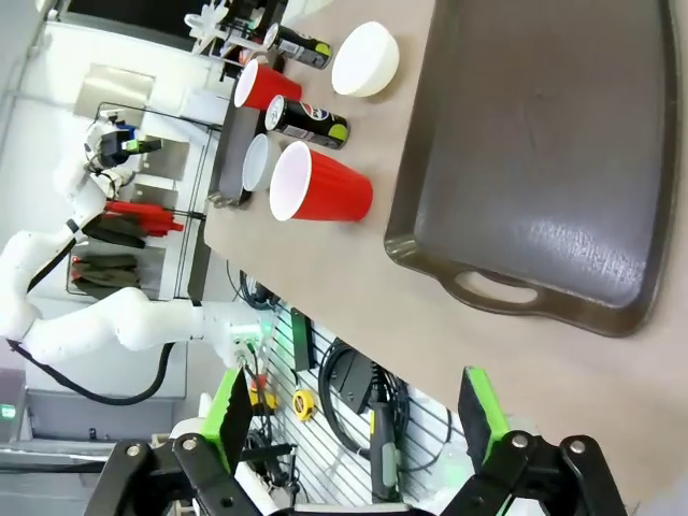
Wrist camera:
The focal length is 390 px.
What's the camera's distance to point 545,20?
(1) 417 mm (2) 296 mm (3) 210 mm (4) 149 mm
2

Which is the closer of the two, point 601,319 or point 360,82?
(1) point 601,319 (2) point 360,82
1

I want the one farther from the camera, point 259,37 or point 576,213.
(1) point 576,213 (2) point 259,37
2

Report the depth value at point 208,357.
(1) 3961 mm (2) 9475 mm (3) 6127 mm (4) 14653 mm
1

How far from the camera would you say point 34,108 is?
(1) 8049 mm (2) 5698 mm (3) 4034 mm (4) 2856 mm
4

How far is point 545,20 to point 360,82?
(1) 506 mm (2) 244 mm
2

